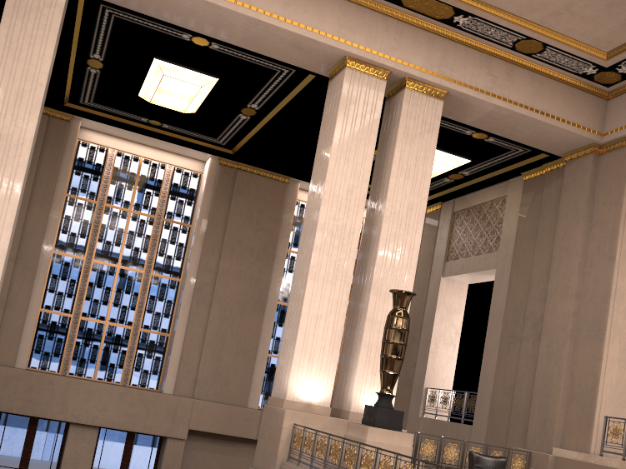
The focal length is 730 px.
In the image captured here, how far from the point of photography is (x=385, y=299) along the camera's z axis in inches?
440

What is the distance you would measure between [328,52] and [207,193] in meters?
6.75

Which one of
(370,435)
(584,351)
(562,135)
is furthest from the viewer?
(562,135)

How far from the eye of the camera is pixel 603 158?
12946mm

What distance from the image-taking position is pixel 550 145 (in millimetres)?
13406

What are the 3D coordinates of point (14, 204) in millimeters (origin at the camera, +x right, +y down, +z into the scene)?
(-3827, -380, 9442)

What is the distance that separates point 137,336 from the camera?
1688 cm

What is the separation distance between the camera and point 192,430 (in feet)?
54.7

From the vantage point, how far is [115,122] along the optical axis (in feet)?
54.5

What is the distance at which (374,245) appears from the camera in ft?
37.4

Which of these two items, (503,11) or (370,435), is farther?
(503,11)

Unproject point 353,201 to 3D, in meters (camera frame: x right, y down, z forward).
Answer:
(0.60, -0.49, 11.20)

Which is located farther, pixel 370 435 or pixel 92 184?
pixel 92 184

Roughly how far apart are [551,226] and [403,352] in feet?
18.0

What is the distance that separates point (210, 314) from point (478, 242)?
246 inches

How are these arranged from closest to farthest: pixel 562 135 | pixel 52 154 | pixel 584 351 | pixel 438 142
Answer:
pixel 584 351
pixel 562 135
pixel 438 142
pixel 52 154

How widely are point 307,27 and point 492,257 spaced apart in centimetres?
673

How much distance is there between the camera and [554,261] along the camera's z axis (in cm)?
1315

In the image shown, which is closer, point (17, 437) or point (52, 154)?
point (17, 437)

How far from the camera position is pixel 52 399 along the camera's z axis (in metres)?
15.1

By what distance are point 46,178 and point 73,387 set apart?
4.59 m

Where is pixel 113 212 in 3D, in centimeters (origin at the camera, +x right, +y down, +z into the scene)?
(-463, -51, 1713)

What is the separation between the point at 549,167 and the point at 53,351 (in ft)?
36.7
